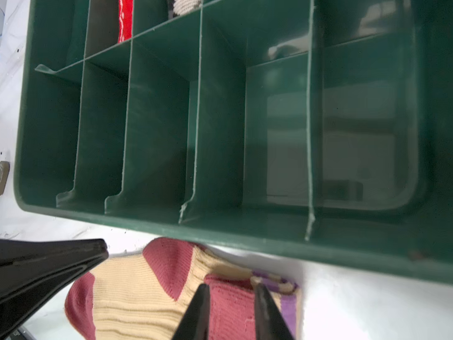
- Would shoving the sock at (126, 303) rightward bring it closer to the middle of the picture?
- Yes.
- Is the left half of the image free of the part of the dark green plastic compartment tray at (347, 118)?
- Yes.
